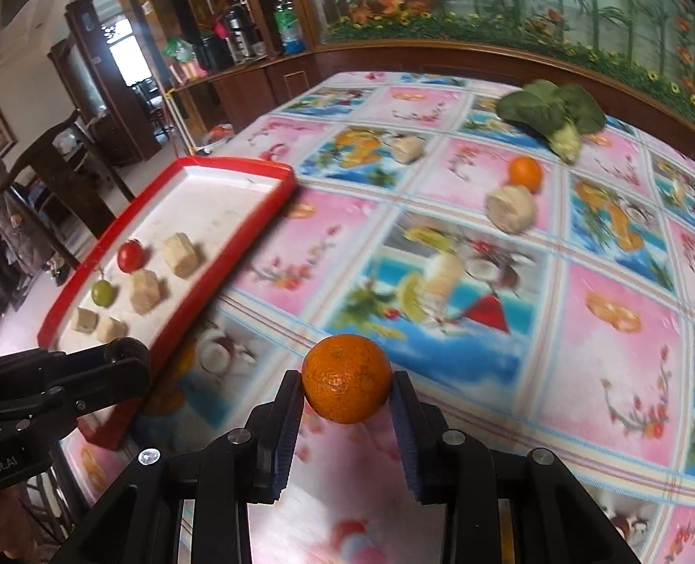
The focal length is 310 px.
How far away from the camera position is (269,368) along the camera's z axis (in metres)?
0.182

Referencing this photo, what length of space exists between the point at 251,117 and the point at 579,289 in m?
1.656

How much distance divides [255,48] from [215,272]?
1622 millimetres

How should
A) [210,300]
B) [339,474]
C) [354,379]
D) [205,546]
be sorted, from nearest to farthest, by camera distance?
[205,546], [354,379], [339,474], [210,300]

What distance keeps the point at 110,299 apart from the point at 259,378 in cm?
19.4

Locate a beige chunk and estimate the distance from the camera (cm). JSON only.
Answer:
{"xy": [511, 210], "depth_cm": 19.4}

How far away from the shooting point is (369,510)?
121 millimetres

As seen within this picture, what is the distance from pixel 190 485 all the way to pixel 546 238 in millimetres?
259

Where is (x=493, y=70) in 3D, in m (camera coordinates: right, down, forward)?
(0.531, -0.781, 0.828)

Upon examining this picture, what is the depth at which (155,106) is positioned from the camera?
2.724 metres

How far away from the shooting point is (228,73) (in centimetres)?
118.4

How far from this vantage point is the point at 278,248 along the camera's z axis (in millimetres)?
248

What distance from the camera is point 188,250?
232mm

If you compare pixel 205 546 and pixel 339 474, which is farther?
pixel 339 474

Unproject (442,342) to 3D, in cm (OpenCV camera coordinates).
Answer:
(5.6, 3.5, 17.2)

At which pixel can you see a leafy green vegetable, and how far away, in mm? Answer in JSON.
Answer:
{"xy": [552, 110], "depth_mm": 244}

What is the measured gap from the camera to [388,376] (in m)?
0.109

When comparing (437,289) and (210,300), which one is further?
(210,300)

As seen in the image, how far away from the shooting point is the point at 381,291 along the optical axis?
203 millimetres
